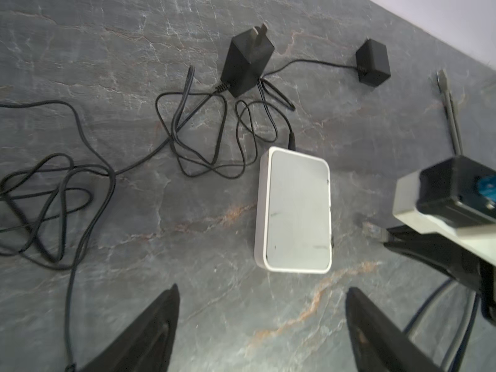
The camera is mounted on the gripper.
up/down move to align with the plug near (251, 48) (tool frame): 10 cm up.
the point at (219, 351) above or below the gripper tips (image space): Below.
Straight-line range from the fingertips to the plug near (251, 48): 18 cm.
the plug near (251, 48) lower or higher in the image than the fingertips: Higher.
